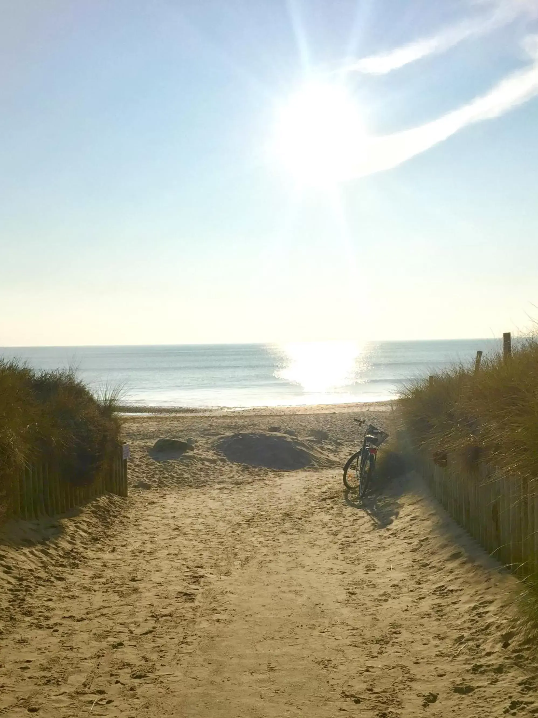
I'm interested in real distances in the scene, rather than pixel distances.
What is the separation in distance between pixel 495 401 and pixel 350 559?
8.56 ft

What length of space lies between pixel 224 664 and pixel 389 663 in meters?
1.17

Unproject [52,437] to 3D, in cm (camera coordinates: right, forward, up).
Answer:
(-286, 816, -104)

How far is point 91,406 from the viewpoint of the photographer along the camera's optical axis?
1013 cm

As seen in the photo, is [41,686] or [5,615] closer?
[41,686]

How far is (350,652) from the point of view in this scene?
463 cm

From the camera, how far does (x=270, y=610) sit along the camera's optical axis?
5.61 metres

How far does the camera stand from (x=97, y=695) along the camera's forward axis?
12.8 ft

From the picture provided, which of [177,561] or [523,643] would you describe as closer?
[523,643]

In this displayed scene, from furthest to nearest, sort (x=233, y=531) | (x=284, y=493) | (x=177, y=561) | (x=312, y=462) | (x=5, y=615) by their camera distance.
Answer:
1. (x=312, y=462)
2. (x=284, y=493)
3. (x=233, y=531)
4. (x=177, y=561)
5. (x=5, y=615)

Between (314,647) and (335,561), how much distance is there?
2629 millimetres

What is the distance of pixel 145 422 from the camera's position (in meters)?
24.4

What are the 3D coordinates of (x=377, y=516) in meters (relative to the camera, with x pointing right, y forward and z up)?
(1.59, 9.05, -2.31)

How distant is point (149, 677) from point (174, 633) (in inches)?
32.5

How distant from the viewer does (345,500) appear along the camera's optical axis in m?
10.7

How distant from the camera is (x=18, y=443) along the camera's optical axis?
687 cm

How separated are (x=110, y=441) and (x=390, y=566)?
5.21 metres

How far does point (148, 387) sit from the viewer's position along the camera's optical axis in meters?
58.8

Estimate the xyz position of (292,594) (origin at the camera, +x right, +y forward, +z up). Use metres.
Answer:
(0.24, 6.09, -2.31)

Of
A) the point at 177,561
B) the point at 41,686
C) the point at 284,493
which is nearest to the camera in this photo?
the point at 41,686

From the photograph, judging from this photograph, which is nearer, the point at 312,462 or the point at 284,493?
the point at 284,493

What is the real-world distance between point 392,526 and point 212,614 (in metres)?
3.63

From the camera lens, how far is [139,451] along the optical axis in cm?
1530
